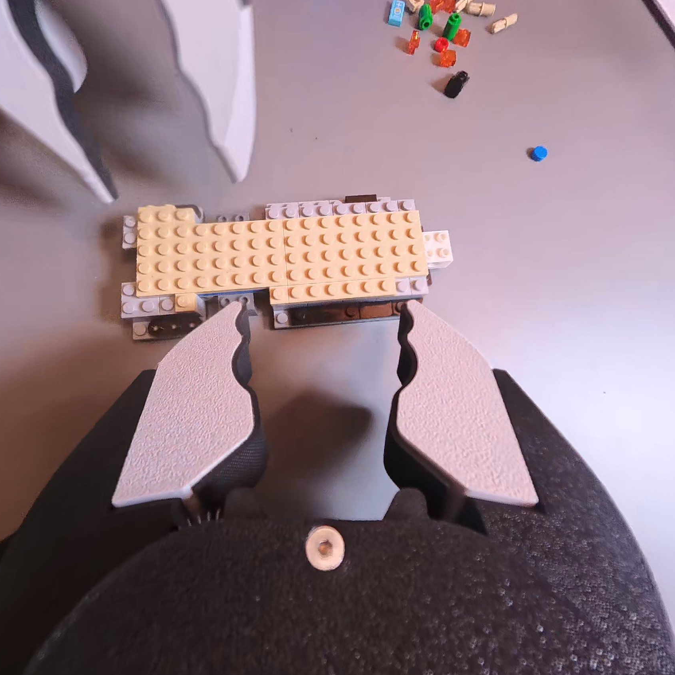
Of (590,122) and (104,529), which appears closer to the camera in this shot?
(104,529)

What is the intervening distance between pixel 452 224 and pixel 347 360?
0.309ft

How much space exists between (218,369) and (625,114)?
274 mm

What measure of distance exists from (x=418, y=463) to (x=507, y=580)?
2.3 centimetres

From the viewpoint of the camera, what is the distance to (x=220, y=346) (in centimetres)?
9.8

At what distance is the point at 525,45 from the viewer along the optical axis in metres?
0.197

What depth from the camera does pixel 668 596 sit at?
6.11 inches

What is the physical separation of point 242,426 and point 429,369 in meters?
0.052

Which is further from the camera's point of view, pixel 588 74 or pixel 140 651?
pixel 588 74

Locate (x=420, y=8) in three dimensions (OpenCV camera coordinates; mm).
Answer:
(50, -200, 187)

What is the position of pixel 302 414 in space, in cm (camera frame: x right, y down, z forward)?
(-1.7, 3.6, 15.2)

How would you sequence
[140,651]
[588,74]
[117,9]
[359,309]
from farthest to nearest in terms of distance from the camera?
[588,74], [117,9], [359,309], [140,651]

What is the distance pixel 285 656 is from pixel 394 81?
24.2 cm

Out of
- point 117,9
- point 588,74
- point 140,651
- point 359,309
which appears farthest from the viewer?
point 588,74

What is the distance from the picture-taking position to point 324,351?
15.8cm

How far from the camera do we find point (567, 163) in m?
0.186

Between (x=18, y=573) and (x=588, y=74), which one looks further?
(x=588, y=74)

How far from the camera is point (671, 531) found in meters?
0.160

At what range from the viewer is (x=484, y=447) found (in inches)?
2.82

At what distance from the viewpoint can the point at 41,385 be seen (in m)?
0.142

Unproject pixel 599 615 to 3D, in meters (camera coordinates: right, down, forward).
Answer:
(0.038, 0.040, 0.049)

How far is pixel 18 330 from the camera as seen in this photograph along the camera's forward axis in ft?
0.475

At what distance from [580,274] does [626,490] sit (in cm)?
10.8
